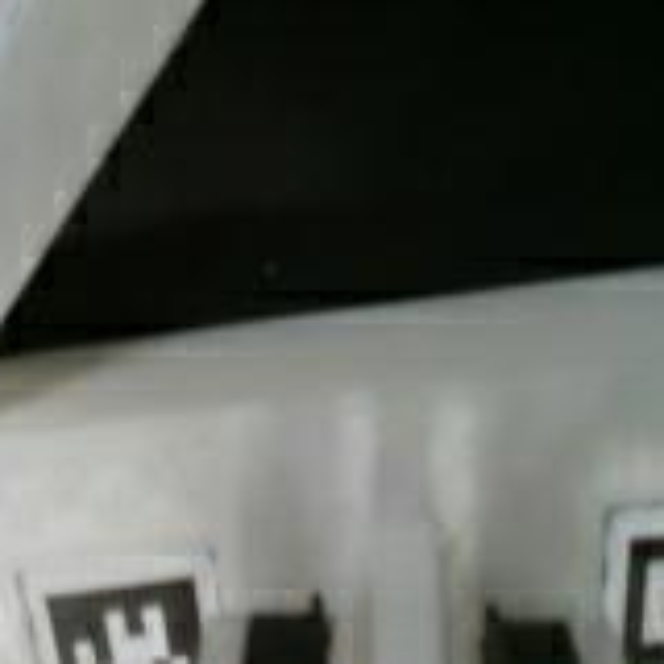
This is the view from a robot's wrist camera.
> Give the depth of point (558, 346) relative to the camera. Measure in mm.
It's about 76 mm away.
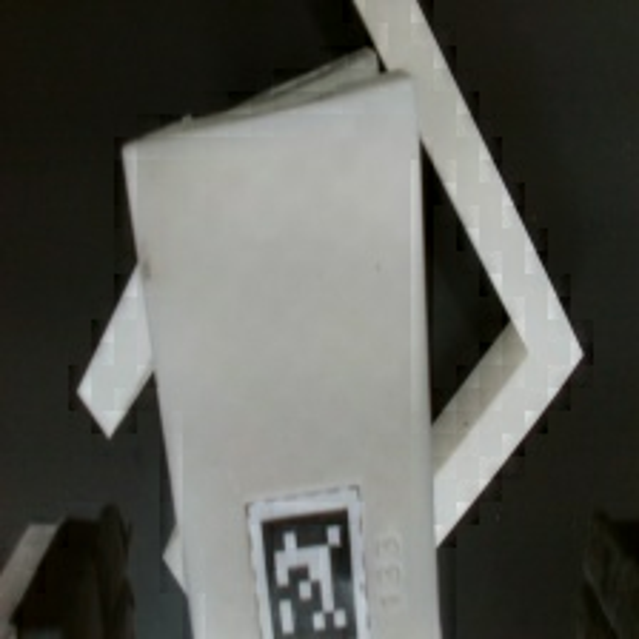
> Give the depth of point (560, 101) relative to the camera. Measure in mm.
It's about 235 mm away.
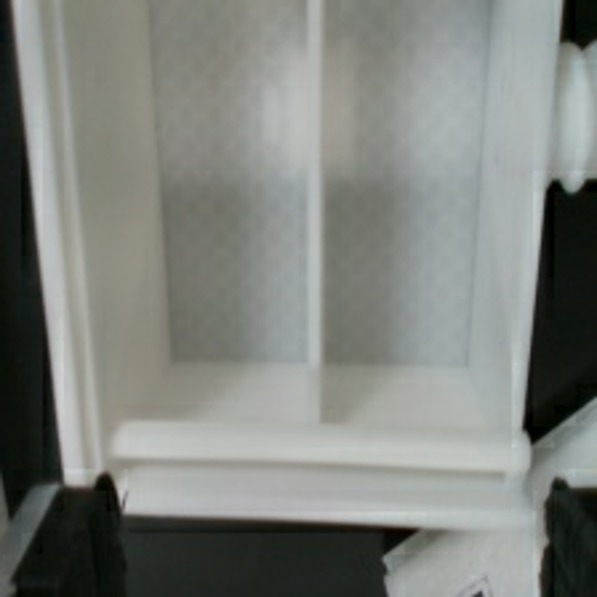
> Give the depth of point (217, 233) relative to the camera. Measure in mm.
It's about 170 mm away.
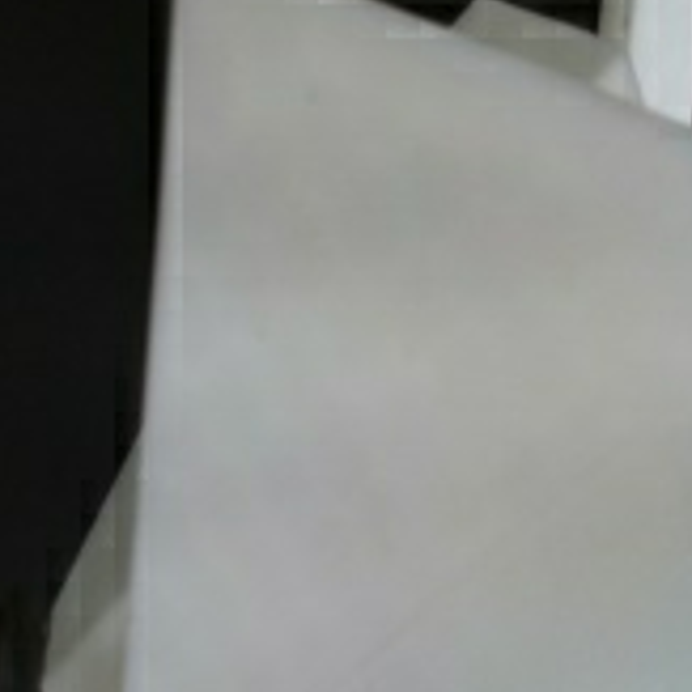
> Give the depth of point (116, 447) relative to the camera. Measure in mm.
It's about 252 mm away.
